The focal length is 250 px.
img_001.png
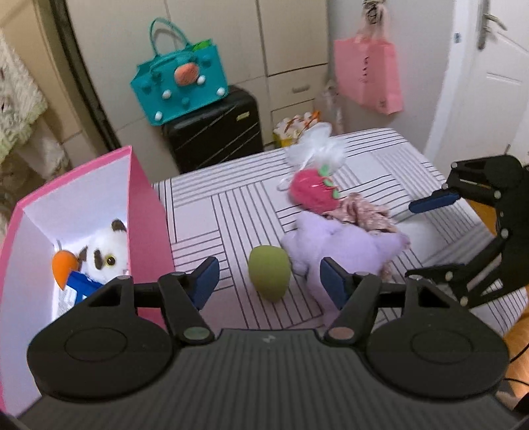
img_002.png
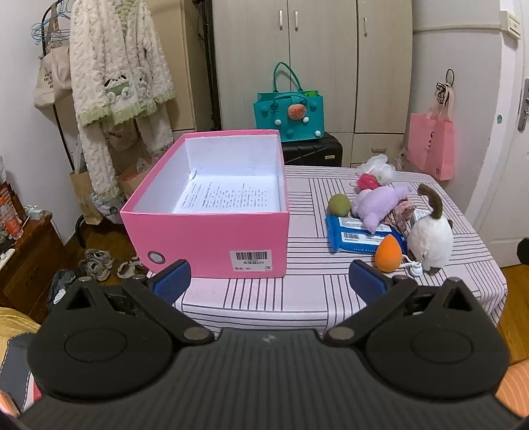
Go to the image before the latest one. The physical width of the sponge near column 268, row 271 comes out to 4 cm.
